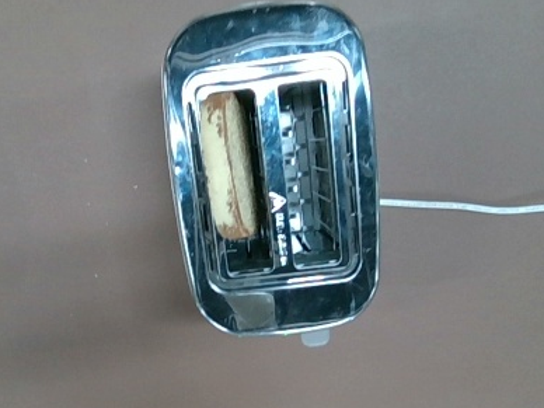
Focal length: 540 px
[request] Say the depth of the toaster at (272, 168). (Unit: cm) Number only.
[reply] 40.8
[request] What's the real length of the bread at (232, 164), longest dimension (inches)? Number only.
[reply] 4.3
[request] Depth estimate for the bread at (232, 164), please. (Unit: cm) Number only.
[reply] 41.1
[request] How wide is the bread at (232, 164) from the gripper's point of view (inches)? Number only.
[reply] 1.4
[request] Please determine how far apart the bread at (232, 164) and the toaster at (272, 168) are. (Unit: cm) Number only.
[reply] 3.1
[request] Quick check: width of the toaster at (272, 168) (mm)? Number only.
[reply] 156
